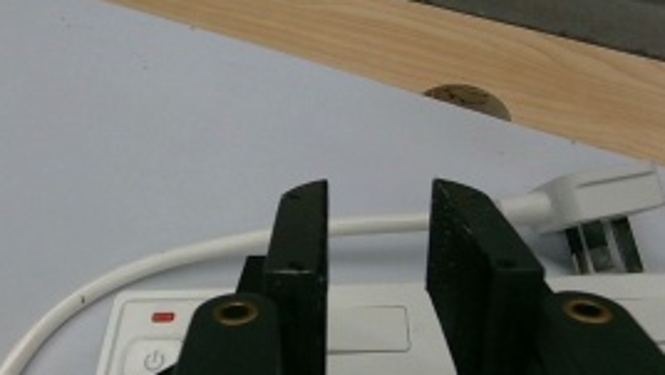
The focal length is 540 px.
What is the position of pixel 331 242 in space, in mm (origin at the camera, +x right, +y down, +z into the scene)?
(0, 21, 205)

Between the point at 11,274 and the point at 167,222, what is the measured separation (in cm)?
6.1

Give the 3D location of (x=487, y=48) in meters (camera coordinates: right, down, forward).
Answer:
(0.088, -0.079, 0.307)

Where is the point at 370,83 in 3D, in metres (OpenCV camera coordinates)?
(0.019, -0.050, 0.260)

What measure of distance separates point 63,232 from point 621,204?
0.206 m

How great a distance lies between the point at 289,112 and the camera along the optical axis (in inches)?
9.87

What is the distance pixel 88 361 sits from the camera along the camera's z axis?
0.180 metres

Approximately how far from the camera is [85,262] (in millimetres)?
206

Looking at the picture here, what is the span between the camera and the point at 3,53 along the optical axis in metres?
0.290

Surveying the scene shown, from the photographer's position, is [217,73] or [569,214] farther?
[217,73]

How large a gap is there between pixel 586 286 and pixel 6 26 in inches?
12.65

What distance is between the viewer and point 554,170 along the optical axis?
0.223 m

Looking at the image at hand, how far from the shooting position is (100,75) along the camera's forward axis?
0.274 m

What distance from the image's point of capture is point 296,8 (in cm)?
33.7

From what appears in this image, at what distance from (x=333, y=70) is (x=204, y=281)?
0.125 meters

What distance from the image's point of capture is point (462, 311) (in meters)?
0.086

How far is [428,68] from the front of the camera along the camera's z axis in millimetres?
298

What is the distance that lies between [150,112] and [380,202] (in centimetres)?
12.0

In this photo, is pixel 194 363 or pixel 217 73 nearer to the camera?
pixel 194 363

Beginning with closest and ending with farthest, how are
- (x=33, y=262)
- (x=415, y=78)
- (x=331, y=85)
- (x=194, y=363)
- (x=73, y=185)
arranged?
(x=194, y=363), (x=33, y=262), (x=73, y=185), (x=331, y=85), (x=415, y=78)

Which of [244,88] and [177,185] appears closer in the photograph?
[177,185]

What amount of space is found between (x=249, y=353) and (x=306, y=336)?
15 millimetres

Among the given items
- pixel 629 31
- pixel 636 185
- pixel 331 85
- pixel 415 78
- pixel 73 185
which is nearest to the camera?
pixel 636 185
